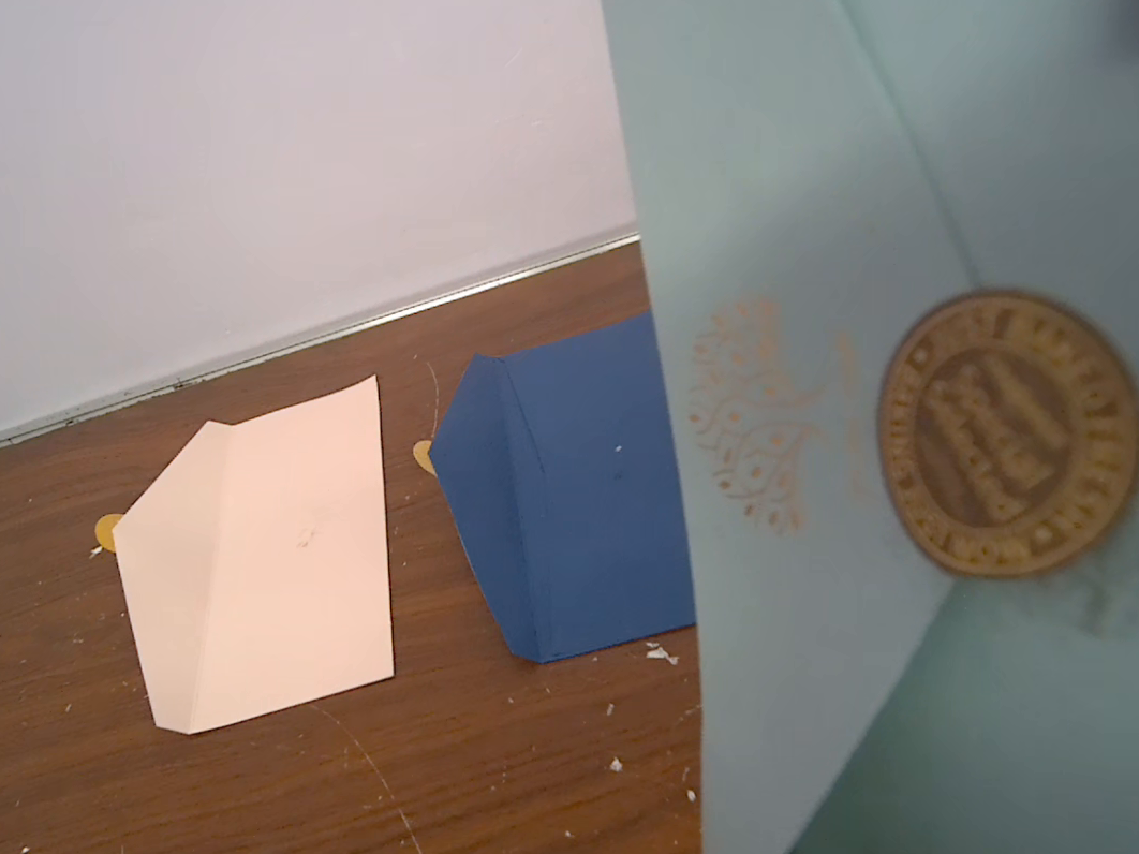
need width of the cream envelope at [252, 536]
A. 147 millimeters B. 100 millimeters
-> A
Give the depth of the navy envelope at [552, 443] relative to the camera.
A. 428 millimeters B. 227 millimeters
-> A
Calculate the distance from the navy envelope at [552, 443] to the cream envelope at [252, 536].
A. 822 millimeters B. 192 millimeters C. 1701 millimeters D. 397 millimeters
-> B
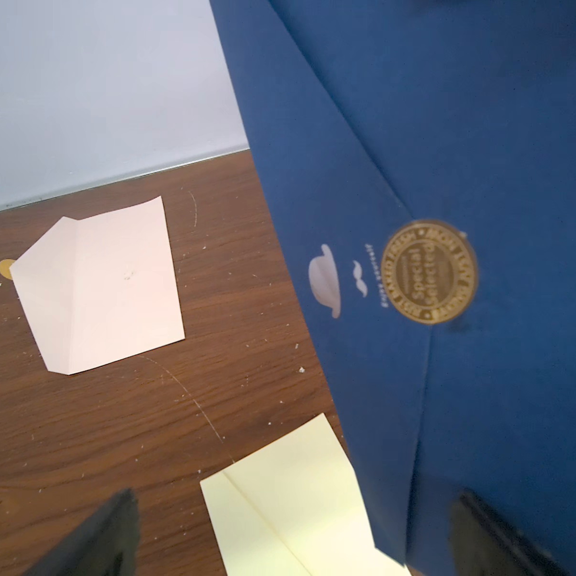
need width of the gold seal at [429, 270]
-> 21 millimeters.
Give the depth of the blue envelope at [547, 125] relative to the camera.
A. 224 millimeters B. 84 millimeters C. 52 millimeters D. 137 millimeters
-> C
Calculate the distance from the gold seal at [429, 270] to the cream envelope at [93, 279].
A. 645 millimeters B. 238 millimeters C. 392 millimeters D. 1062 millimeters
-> C
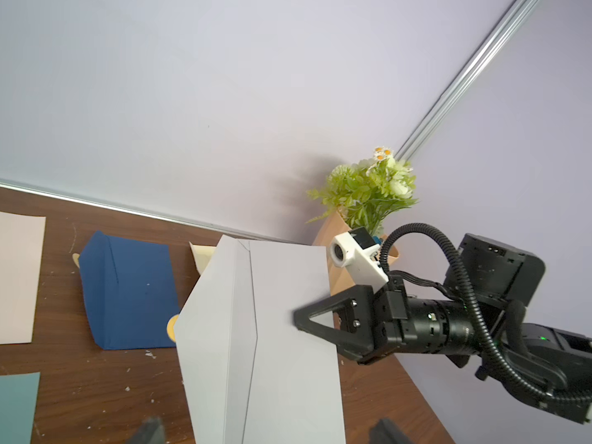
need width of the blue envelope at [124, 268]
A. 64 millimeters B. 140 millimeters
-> B
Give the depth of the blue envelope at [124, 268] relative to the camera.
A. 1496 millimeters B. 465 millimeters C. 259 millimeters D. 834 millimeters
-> B
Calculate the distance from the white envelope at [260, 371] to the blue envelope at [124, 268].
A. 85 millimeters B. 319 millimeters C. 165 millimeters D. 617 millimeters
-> B
